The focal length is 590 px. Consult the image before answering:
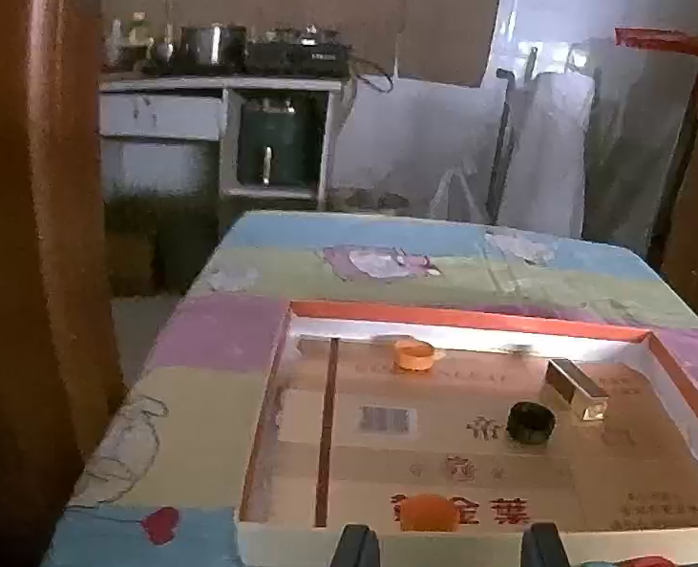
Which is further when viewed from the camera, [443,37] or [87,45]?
[443,37]

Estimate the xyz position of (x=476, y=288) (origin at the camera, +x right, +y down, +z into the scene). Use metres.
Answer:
(0.127, 0.004, 0.577)

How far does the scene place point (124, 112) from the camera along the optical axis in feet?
5.624

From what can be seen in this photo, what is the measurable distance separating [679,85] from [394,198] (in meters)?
1.139

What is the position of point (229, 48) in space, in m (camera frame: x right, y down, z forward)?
(-0.404, -0.765, 1.770)

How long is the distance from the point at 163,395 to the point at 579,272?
49.0cm

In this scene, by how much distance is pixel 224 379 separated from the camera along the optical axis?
0.399 meters

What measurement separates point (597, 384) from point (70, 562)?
1.248 feet

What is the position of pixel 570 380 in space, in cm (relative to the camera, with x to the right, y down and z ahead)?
(15.4, 6.6, 38.6)

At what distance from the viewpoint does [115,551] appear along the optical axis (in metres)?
0.254

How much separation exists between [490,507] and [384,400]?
0.105m

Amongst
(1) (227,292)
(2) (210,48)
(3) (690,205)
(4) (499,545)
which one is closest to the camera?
(4) (499,545)

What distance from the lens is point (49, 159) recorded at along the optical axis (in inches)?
10.59

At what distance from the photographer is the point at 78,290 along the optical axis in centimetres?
31.8

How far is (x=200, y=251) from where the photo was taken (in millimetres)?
2007

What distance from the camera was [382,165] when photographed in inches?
87.54

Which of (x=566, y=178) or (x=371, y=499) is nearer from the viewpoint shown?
(x=371, y=499)

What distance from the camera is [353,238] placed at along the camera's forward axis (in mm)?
688

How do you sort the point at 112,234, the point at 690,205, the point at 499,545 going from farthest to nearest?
the point at 112,234 → the point at 690,205 → the point at 499,545

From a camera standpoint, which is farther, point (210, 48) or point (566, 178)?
point (210, 48)

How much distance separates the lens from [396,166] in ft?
7.304

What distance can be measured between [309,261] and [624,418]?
357mm

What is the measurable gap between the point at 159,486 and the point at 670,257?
1.235m
